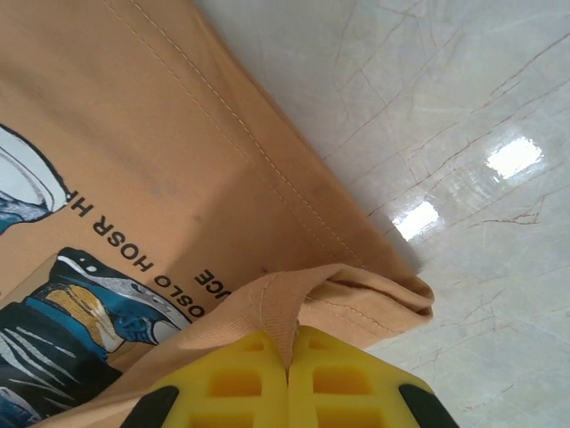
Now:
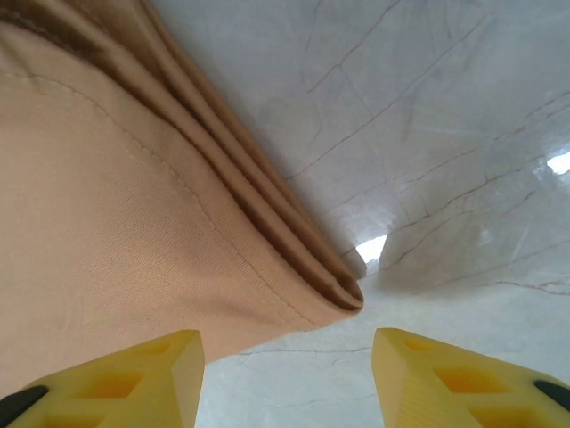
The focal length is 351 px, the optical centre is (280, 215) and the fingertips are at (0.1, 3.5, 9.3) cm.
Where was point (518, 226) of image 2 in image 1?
[493, 175]
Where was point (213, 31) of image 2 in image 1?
[266, 51]
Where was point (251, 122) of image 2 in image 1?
[294, 117]
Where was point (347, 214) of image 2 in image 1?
[370, 182]
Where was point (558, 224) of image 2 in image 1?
[520, 169]
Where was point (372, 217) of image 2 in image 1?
[389, 181]
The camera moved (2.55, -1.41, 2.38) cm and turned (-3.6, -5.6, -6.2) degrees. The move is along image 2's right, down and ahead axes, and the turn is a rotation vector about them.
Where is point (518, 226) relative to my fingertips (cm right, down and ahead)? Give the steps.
Same point in image 1: (493, 175)
Lens distortion: small
Corrected for the turn = (493, 175) rotated by (3.6, 5.6, 6.2) degrees = (550, 176)
Parallax in y = 176 − 226 = -50 px
Pixels from centre = 176 − 215 = -39 px
Depth = (focal length × move down − pixels from centre × move ahead) / parallax = (351 × (-1.41) − (-39) × 2.38) / (-50) = (-494.91 − (-92.82)) / (-50) = -402.09 / (-50) = 8.0 cm
Right of the camera = (x − centre x) × depth / focal length = (518 − 280) × 8.0 / 351 = 5.4 cm
Down from the camera = (y − centre y) × depth / focal length = (226 − 215) × 8.0 / 351 = 0.3 cm
From the fingertips = (right, down, depth) − fingertips = (5.4, 0.3, 8.0) − (0.1, 3.5, 9.3) = (5.3, -3.2, -1.3) cm
Between the fingers? no
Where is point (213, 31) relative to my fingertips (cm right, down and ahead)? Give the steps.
Same point in image 1: (266, 51)
Lens distortion: small
Corrected for the turn = (266, 51) rotated by (3.6, 5.6, 6.2) degrees = (320, 24)
Parallax in x = 320 − 213 = 107 px
Pixels from centre = 320 − 280 = 40 px
Depth = (focal length × move right − pixels from centre × move ahead) / parallax = (351 × 2.55 − 40 × 2.38) / 107 = (895.05 − 95.2) / 107 = 799.85 / 107 = 7.5 cm
Right of the camera = (x − centre x) × depth / focal length = (213 − 280) × 7.5 / 351 = -1.4 cm
Down from the camera = (y − centre y) × depth / focal length = (31 − 215) × 7.5 / 351 = -3.9 cm
From the fingertips = (right, down, depth) − fingertips = (-1.4, -3.9, 7.5) − (0.1, 3.5, 9.3) = (-1.5, -7.4, -1.8) cm
Between the fingers? no
